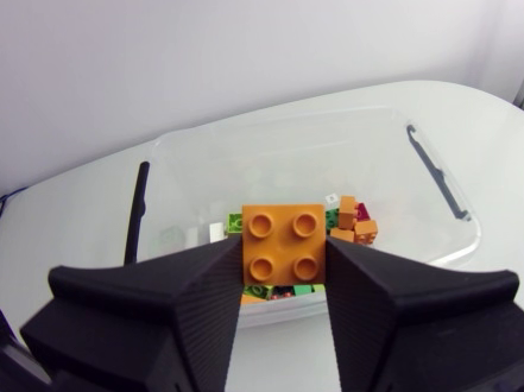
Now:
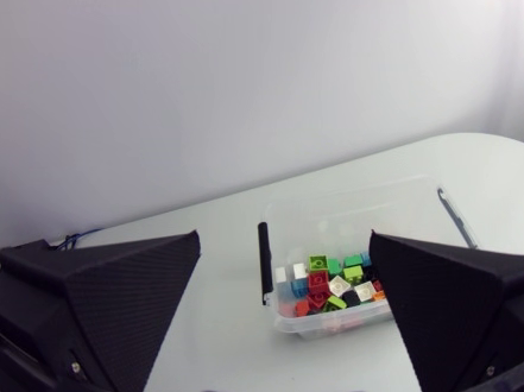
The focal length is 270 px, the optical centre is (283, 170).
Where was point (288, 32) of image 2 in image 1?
out of view
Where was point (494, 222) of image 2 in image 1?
[478, 184]
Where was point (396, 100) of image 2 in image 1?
[360, 31]
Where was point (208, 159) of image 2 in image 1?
[128, 96]
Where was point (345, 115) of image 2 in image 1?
[295, 43]
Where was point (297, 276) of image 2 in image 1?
[213, 240]
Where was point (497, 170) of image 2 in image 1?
[480, 125]
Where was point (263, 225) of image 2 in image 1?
[144, 165]
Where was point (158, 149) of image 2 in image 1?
[73, 86]
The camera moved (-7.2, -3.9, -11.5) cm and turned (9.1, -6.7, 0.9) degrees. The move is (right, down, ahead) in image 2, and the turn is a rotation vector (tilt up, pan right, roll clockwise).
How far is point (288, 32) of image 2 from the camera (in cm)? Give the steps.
In image 1: out of view, so can't triangulate
Estimated depth ≈ 48.6 cm
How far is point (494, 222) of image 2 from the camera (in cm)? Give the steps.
In image 1: (478, 184)
Lens distortion: too large to triangulate
Estimated depth ≈ 47.6 cm
